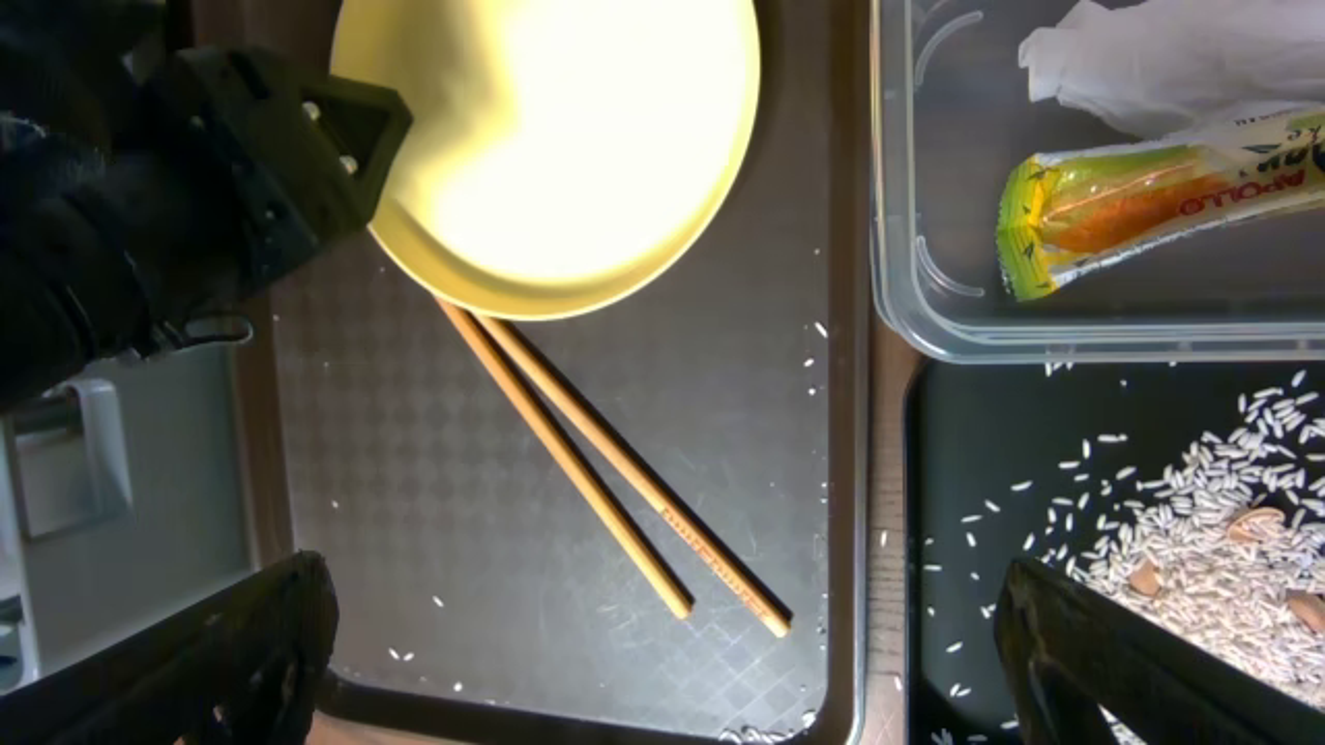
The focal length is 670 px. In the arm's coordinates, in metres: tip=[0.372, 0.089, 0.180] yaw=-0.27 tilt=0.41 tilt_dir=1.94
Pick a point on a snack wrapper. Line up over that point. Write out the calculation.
Snack wrapper: pixel (1102, 203)
Spot straight below the gripper: (774, 411)
Gap right in the image ≈ 0.107 m
Gap up in the image ≈ 0.077 m
Image right, in the arm's axes = (cos(yaw), sin(yaw)) = (cos(-0.27), sin(-0.27)) = (0.964, -0.267)
Image up, in the arm's axes = (-sin(yaw), cos(yaw)) = (0.267, 0.964)
Move = gap right * image right + gap up * image up = 0.107 * (0.964, -0.267) + 0.077 * (0.267, 0.964) = (0.124, 0.046) m
New position = tip + move = (0.372, 0.089) + (0.124, 0.046) = (0.496, 0.135) m
Distance to move = sqrt(0.124^2 + 0.046^2) = 0.132 m
Lined up to begin with (within 0.02 m)? 0.132 >= 0.02, so no
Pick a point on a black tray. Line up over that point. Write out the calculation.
Black tray: pixel (1000, 421)
Spot straight below the gripper: (774, 411)
Gap right in the image ≈ 0.085 m
Gap up in the image ≈ 0.000 m
Image right, in the arm's axes = (cos(yaw), sin(yaw)) = (cos(-0.27), sin(-0.27)) = (0.964, -0.267)
Image up, in the arm's axes = (-sin(yaw), cos(yaw)) = (0.267, 0.964)
Move = gap right * image right + gap up * image up = 0.085 * (0.964, -0.267) + 0.000 * (0.267, 0.964) = (0.082, -0.023) m
New position = tip + move = (0.372, 0.089) + (0.082, -0.023) = (0.454, 0.066) m
Distance to move = sqrt(0.082^2 + (-0.023)^2) = 0.085 m
Lined up to begin with (within 0.02 m)? 0.085 >= 0.02, so no
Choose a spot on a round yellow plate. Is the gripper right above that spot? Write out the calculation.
Round yellow plate: pixel (582, 100)
Spot straight below the gripper: (774, 411)
Gap right in the image ≈ -0.082 m
Gap up in the image ≈ 0.128 m
Image right, in the arm's axes = (cos(yaw), sin(yaw)) = (cos(-0.27), sin(-0.27)) = (0.964, -0.267)
Image up, in the arm's axes = (-sin(yaw), cos(yaw)) = (0.267, 0.964)
Move = gap right * image right + gap up * image up = -0.082 * (0.964, -0.267) + 0.128 * (0.267, 0.964) = (-0.045, 0.145) m
New position = tip + move = (0.372, 0.089) + (-0.045, 0.145) = (0.327, 0.234) m
Distance to move = sqrt((-0.045)^2 + 0.145^2) = 0.152 m
Lined up (within 0.02 m)? 0.152 >= 0.02, so no
